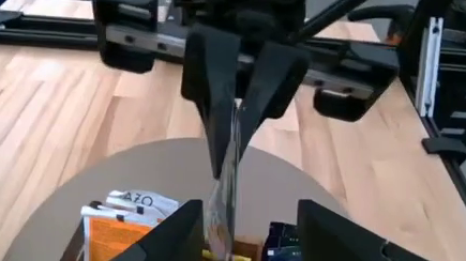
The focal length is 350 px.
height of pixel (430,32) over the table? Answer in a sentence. Measured up from the table, pixel (430,32) is at 0.090m.
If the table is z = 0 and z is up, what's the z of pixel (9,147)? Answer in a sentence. Measured up from the table, pixel (9,147) is at 0.000m.
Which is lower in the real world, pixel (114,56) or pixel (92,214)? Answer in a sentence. The one that's lower is pixel (92,214).
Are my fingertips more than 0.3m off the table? no
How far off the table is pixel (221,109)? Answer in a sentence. Pixel (221,109) is 0.218m above the table.
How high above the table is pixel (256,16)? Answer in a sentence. Relative to the table, the height of pixel (256,16) is 0.238m.
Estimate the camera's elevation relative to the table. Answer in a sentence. The camera is 0.336m above the table.
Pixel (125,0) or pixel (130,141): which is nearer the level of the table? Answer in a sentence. The one that's lower is pixel (130,141).
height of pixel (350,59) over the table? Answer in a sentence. Relative to the table, the height of pixel (350,59) is 0.221m.
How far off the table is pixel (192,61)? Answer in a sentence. Pixel (192,61) is 0.220m above the table.
